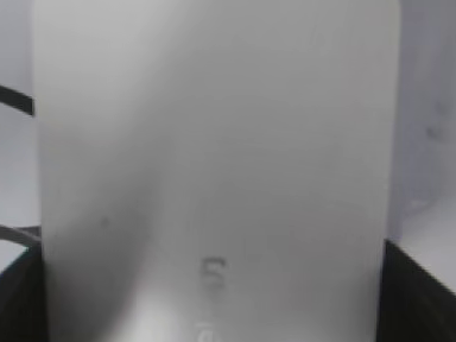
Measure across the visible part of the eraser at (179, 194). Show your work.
Physical size ≈ 5.8 cm
Opposite edges: (42, 194), (388, 194)
Apparent size = 388 - 42 = 346 px
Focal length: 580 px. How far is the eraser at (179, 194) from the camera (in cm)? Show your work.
Depth = focal length · physical size / apparent size = 580 · 5.8 / 346 = 9.7 cm
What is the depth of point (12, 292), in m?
0.09
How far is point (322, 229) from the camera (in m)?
0.10
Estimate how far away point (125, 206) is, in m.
0.10
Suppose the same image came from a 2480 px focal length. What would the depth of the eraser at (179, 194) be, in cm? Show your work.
Depth = focal length · physical size / apparent size = 2480 · 5.8 / 346 = 41.6 cm
